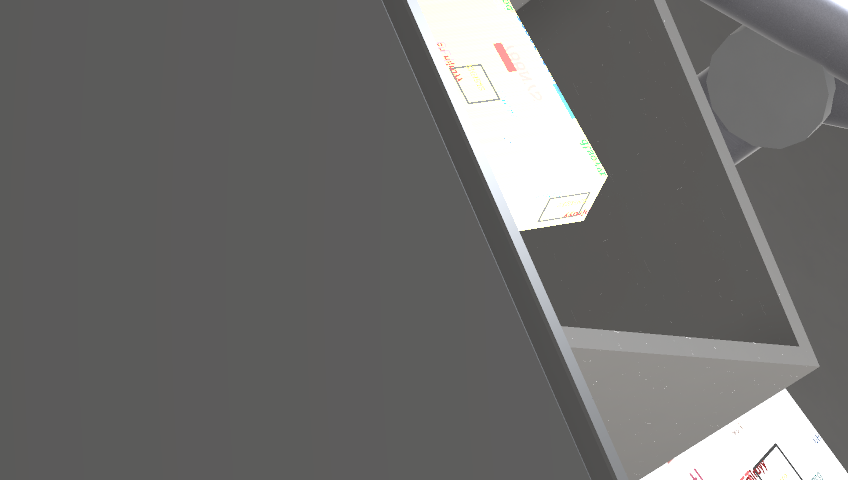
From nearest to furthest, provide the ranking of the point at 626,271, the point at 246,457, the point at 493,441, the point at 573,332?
the point at 493,441, the point at 246,457, the point at 573,332, the point at 626,271

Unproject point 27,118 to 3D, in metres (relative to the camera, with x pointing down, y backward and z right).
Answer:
(-0.048, -1.143, -0.157)

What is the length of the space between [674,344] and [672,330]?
14.7 cm

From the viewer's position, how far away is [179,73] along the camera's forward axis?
108.9 cm

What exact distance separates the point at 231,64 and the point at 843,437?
2520mm

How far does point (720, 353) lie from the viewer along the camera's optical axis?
4.959 feet

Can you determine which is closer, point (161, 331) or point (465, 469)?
point (465, 469)

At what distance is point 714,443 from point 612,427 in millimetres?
345

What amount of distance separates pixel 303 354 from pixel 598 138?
0.655 meters

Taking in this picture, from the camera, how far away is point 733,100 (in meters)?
1.816

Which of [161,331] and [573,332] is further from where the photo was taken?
[573,332]

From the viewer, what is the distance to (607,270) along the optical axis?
5.466ft

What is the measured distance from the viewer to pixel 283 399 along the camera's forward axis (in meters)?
1.053

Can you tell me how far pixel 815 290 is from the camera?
143.39 inches

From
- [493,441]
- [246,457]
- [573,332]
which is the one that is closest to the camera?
[493,441]

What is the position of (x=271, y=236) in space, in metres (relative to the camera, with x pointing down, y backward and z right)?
(-0.001, -1.058, -0.056)

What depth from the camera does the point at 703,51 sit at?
12.335 feet

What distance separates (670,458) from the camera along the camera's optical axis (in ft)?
5.369

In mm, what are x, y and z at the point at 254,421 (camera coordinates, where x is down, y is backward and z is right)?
(67, -1062, -62)

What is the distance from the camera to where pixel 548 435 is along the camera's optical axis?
3.198ft

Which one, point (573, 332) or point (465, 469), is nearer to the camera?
point (465, 469)

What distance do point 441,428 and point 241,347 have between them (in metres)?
0.100

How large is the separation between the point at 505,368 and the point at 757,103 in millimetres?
852
